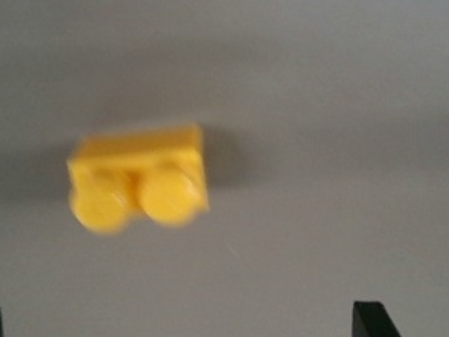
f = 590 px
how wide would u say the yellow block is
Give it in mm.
~63 mm
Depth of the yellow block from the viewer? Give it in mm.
~283 mm
